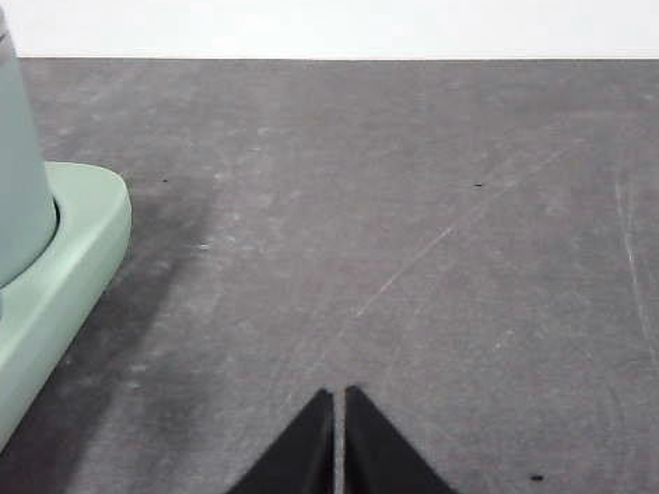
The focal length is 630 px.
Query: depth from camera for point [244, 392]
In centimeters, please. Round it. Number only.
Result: 28
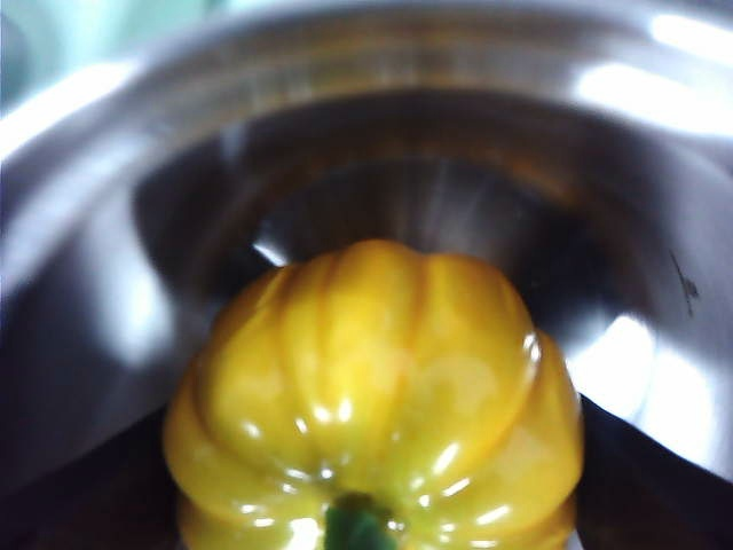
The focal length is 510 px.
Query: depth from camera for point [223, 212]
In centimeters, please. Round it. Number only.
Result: 11
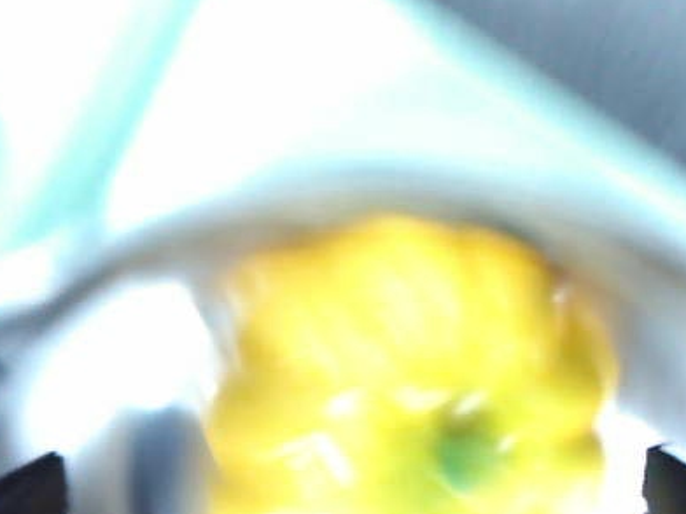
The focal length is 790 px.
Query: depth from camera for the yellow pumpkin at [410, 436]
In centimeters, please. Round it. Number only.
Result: 14
